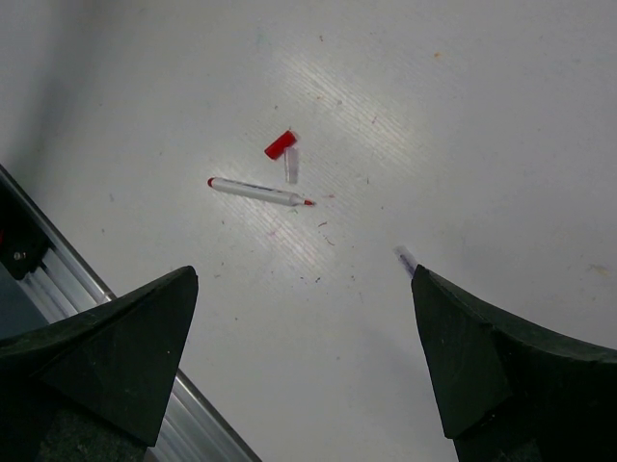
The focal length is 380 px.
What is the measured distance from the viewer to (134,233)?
1.390ft

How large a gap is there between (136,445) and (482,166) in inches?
11.81

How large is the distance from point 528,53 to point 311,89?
18.3 centimetres

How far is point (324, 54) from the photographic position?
352mm

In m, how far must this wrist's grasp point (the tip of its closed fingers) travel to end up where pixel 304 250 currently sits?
0.211

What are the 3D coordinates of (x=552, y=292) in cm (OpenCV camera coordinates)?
(18.6, 4.9, 29.4)

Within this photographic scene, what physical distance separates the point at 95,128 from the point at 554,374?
19.81 inches

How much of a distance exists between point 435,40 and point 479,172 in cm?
11.9

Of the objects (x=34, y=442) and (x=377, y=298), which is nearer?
(x=34, y=442)

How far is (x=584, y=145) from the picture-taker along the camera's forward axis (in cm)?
28.7

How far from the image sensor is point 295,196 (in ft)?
1.169

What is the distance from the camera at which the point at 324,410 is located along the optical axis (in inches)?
13.95

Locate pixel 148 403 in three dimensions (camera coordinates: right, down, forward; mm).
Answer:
(-48, 51, 109)

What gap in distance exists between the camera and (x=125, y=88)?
42.7 cm

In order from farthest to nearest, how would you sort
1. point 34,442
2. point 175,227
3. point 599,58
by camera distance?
1. point 175,227
2. point 599,58
3. point 34,442

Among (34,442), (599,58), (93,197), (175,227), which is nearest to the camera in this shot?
(34,442)

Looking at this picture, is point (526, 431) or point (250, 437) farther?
point (250, 437)

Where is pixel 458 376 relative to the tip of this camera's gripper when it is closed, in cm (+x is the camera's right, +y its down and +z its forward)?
(4.4, 2.1, -4.8)

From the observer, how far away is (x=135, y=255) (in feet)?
1.390

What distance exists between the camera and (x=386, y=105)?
33.4 cm

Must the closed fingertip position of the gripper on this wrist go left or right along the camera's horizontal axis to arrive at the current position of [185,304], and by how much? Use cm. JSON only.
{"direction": "left", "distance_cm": 4.2}

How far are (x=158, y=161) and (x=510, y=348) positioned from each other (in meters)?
0.410

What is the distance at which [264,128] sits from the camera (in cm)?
37.1

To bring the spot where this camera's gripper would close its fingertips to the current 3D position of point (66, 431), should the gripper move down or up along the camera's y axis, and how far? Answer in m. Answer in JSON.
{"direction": "down", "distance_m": 0.022}

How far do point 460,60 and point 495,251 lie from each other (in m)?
0.162

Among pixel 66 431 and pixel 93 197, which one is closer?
pixel 66 431

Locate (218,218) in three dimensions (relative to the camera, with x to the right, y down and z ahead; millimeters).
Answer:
(-100, -11, 389)
